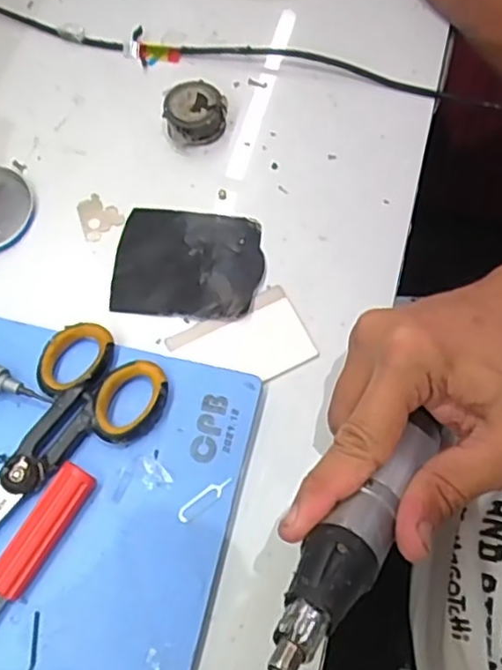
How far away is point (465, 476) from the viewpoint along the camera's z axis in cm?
27.6

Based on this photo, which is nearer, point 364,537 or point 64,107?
point 364,537

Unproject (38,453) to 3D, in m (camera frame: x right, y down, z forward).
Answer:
(-0.112, 0.062, 0.337)

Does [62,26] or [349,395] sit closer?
[349,395]

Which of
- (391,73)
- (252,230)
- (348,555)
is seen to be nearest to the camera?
(348,555)

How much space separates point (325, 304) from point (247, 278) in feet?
0.17

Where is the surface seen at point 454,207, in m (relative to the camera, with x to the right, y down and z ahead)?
(0.282, -0.177, 0.885)

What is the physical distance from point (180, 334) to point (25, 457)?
0.358 feet

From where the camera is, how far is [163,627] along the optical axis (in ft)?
1.04

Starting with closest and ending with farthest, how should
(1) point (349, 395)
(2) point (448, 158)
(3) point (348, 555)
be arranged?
(3) point (348, 555)
(1) point (349, 395)
(2) point (448, 158)

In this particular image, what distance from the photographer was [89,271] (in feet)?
1.31

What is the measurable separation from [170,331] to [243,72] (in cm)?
21.0

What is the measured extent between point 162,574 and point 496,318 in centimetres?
20.4

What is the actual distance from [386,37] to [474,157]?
0.32 meters

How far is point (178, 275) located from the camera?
39.2 centimetres

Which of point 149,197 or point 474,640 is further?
point 149,197

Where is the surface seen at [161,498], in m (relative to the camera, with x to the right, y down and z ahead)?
(-0.047, 0.085, 0.338)

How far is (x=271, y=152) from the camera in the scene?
1.418ft

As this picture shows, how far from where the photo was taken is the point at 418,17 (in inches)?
19.61

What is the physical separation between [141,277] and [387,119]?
8.02 inches

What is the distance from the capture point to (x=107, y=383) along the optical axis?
34.9 cm

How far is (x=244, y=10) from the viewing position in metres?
0.49

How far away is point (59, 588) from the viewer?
325 millimetres
